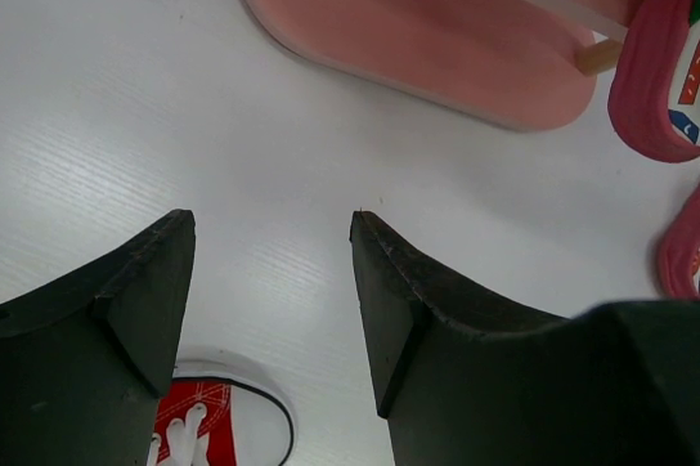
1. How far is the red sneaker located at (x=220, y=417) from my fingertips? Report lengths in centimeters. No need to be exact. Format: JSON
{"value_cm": 24}
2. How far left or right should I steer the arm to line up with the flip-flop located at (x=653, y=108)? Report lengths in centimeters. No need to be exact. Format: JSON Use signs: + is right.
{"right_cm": 21}
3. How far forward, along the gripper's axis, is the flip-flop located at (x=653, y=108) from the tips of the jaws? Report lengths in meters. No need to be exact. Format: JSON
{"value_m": 0.12}
